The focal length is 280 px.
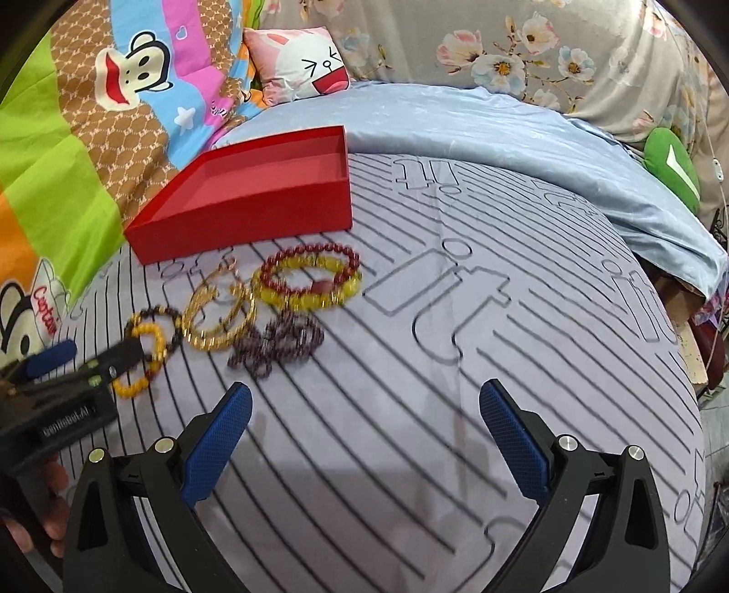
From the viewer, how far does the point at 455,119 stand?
457mm

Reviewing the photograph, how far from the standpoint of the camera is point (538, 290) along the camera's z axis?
0.19 m

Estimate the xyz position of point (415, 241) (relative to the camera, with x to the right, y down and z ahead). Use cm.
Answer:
(4.2, -5.6, 23.2)

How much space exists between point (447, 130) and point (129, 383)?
1.738 ft

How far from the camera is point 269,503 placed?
0.11m

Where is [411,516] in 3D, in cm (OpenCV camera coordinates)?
(2.1, 9.5, 10.2)

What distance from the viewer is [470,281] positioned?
0.20 m

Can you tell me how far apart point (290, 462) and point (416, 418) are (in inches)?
2.66

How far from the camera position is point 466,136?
1.232ft

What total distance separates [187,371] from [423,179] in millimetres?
321

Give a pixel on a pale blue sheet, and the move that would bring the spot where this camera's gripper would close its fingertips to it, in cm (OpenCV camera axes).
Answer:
[501,146], offset (21.0, -28.7, 22.3)

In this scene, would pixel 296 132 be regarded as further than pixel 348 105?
No

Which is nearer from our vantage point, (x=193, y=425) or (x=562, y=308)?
(x=193, y=425)

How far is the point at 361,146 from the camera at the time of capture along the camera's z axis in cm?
39.2

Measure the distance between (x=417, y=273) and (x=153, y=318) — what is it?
22.0 centimetres

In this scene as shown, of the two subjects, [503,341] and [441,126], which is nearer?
[503,341]

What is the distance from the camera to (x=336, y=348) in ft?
0.55

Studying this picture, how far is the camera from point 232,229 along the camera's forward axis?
22.6 centimetres

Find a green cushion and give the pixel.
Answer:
[669,166]

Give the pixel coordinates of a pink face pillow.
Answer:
(300, 64)
